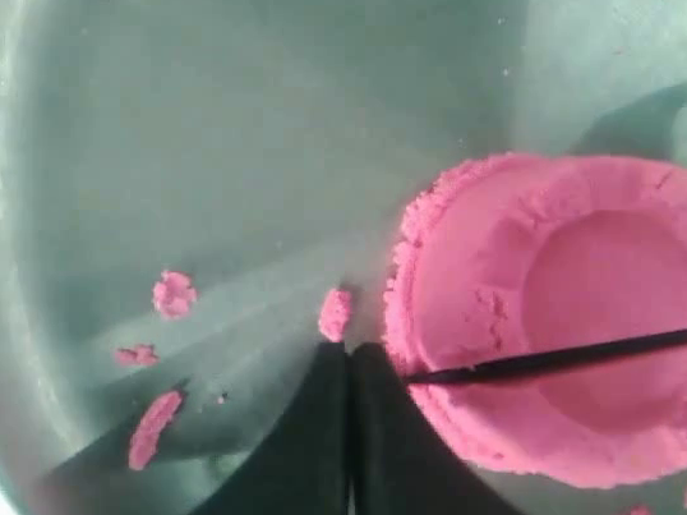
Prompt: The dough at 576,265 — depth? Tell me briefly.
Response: 11.7 centimetres.

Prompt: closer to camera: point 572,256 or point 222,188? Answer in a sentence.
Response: Point 572,256 sits closer.

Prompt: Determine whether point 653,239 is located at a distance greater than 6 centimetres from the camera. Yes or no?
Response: yes

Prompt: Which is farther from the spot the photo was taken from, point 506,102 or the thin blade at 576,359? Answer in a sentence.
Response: That's point 506,102.

